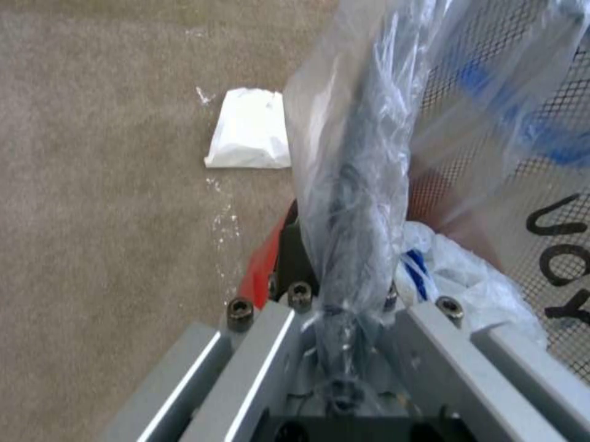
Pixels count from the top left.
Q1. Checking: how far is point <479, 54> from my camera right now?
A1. 0.158 metres

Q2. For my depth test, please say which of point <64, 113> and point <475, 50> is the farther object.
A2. point <64, 113>

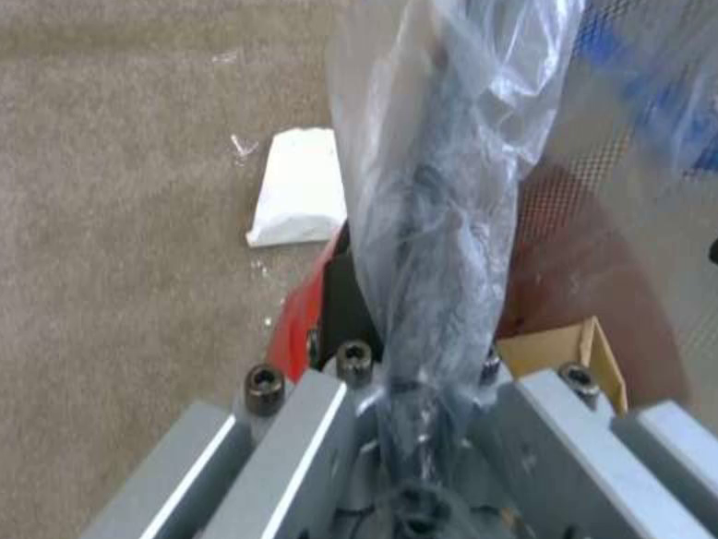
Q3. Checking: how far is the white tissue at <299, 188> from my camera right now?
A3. 0.535 metres

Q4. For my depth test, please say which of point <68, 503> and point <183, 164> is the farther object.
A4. point <183, 164>

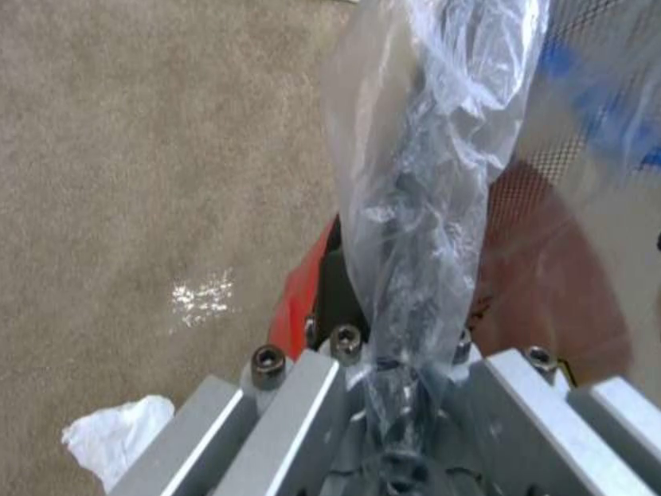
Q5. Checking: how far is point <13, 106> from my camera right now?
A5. 0.455 metres

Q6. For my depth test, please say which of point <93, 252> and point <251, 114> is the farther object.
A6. point <251, 114>

